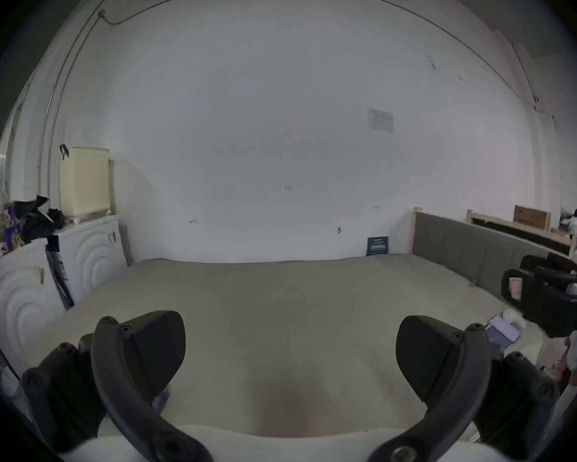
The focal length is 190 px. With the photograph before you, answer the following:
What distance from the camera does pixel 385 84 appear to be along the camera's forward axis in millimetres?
1021

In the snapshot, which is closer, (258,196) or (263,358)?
(263,358)

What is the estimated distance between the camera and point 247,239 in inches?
47.31

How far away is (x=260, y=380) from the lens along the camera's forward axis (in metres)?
0.38

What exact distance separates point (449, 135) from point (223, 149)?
1868 millimetres

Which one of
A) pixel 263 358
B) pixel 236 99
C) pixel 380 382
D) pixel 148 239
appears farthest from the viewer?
pixel 148 239

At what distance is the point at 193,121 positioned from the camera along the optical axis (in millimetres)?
1019

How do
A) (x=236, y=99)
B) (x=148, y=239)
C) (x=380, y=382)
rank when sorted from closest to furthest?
(x=380, y=382)
(x=236, y=99)
(x=148, y=239)

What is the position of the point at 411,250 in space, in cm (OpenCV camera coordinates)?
(92.1, 15.4, 122.9)

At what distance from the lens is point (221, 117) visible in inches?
40.48

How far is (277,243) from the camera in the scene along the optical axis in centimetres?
121.8

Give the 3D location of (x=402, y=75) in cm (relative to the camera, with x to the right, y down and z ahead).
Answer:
(92.1, -126.7, 99.8)

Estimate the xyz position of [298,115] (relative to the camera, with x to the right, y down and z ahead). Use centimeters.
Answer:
(6.1, -73.5, 105.8)

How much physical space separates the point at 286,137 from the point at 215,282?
939mm

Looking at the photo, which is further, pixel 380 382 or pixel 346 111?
pixel 346 111

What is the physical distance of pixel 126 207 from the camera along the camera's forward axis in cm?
110.1

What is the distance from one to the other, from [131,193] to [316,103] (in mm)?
1464

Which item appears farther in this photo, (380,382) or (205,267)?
(205,267)

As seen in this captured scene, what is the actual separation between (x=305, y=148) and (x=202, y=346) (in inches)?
44.86

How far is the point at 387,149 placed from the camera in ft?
3.72

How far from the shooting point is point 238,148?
1082 millimetres

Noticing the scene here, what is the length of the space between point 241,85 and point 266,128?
1.233 ft

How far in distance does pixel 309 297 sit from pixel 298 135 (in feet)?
3.08
